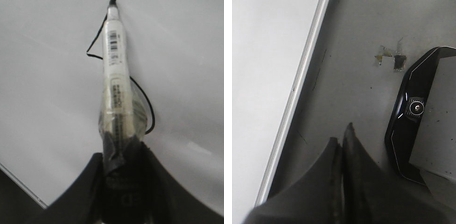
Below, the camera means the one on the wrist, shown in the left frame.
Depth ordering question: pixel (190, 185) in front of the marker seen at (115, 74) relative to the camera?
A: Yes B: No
B
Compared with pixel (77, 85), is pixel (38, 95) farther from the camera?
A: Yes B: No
A
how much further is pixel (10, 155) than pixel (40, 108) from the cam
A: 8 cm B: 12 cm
B
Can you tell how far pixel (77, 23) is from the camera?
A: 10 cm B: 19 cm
B
